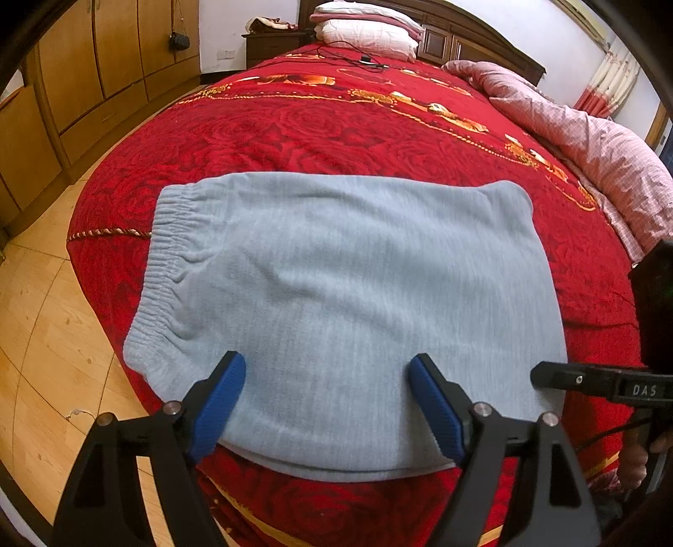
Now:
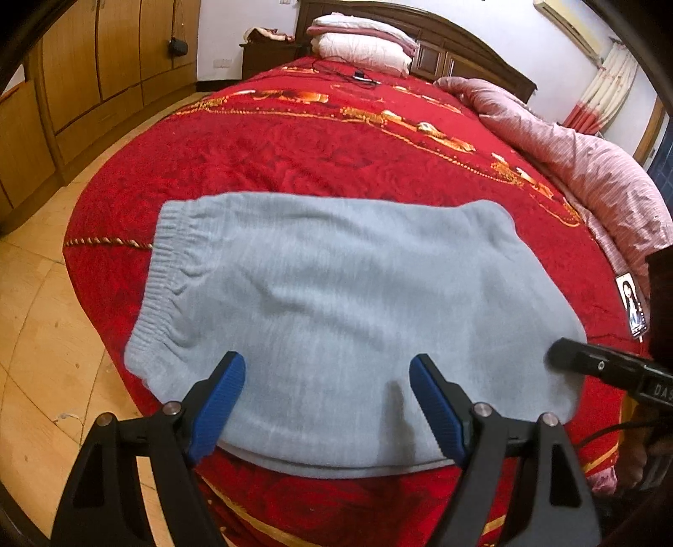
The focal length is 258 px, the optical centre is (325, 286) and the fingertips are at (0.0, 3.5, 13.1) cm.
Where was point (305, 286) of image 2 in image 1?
[315, 269]
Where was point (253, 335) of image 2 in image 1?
[258, 326]
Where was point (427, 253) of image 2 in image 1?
[447, 236]
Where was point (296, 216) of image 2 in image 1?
[305, 195]
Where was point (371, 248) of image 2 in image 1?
[386, 229]
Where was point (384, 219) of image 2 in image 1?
[399, 199]
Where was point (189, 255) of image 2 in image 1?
[190, 240]
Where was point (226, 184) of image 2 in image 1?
[230, 167]
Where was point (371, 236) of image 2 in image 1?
[386, 216]
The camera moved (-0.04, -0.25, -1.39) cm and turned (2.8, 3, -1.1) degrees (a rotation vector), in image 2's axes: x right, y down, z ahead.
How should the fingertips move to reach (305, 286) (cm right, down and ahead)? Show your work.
Same point in image 1: (315, 269)
Lens distortion: small
With the camera's turn undone = (315, 269) rotated by (-2.8, -3, 1.1) degrees = (302, 281)
Shift in y = 281 - 286 = -5 px, too small to triangulate
Depth by eye ~ 14.2 cm
Right of the camera = (x - centre x) * depth / focal length = (305 - 325) * 14.2 / 258 = -1.1 cm
Down from the camera = (y - centre y) * depth / focal length = (286 - 286) * 14.2 / 258 = 0.0 cm
Offset = (right, down, depth) - fingertips = (-1.1, 0.0, 14.2) - (0.0, 3.5, 13.1) = (-1.1, -3.5, 1.1) cm
Between the fingers? no
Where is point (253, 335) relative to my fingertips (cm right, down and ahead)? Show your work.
Same point in image 1: (258, 326)
Lens distortion: too large to triangulate
Depth by eye ~ 13.0 cm
Right of the camera ~ -3.8 cm
Down from the camera ~ 2.6 cm
Offset = (right, down, depth) - fingertips = (-3.8, 2.6, 13.0) - (0.0, 3.5, 13.1) = (-3.8, -0.9, -0.1) cm
Between the fingers? maybe
